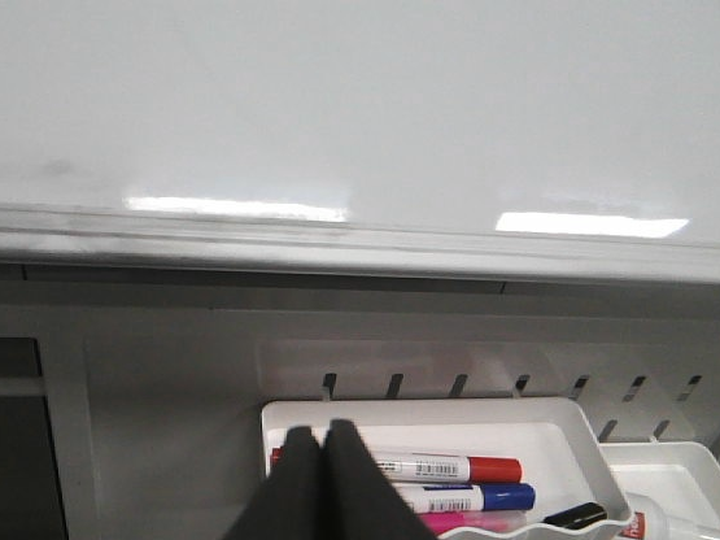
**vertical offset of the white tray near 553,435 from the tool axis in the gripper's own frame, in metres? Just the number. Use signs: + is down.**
0.154

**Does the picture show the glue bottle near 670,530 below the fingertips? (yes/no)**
yes

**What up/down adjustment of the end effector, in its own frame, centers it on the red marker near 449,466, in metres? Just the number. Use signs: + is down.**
0.151

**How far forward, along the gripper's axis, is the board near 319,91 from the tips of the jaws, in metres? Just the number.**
0.171

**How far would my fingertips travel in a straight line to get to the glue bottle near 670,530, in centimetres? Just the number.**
34.6

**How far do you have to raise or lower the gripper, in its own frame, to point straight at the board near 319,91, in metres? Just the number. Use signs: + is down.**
-0.059

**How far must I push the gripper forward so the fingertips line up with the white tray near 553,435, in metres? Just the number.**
0.250

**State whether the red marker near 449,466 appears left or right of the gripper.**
right

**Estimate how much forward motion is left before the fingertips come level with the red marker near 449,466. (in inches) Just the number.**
8.4

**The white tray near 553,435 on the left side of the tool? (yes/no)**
no

